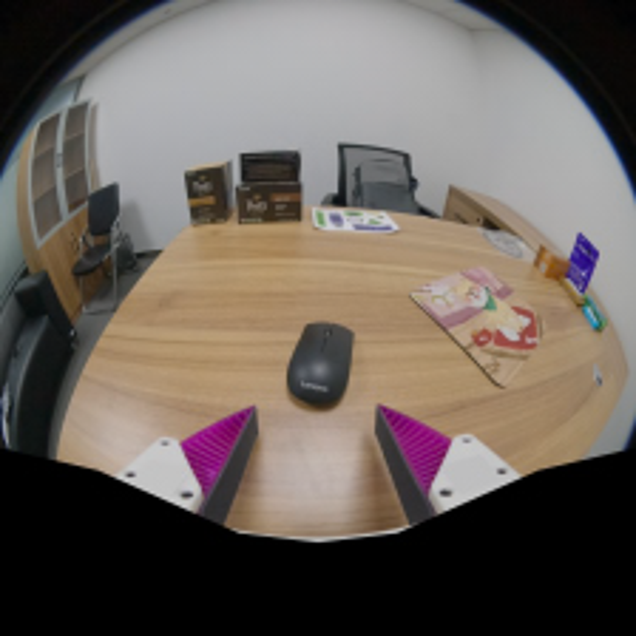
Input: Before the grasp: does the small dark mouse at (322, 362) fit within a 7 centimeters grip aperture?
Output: yes
